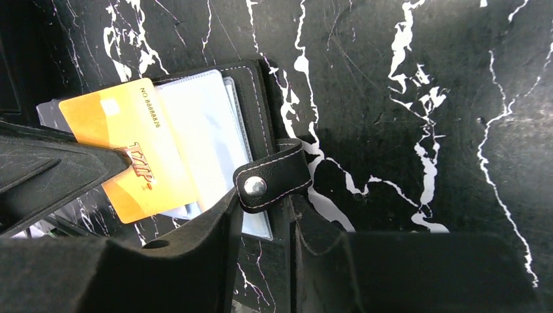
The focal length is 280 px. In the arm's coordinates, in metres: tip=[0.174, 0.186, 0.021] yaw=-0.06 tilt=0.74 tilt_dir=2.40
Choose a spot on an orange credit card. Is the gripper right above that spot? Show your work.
Orange credit card: pixel (114, 117)
Where the gripper would land: (273, 184)
Offset right in the picture ≈ -0.090 m
Offset up in the picture ≈ 0.032 m
Picture right, in the arm's axes = (cos(yaw), sin(yaw)) = (cos(-0.06), sin(-0.06)) = (0.998, -0.060)
Picture up, in the arm's axes = (-sin(yaw), cos(yaw)) = (0.060, 0.998)
Move = offset right × picture right + offset up × picture up = -0.090 × (0.998, -0.060) + 0.032 × (0.060, 0.998) = (-0.088, 0.037) m
Goal = tip + move = (0.174, 0.186) + (-0.088, 0.037) = (0.086, 0.223) m
Distance to move = √((-0.088)² + 0.037²) = 0.095 m
Lined up (within 0.02 m)? 0.095 ≥ 0.02, so no
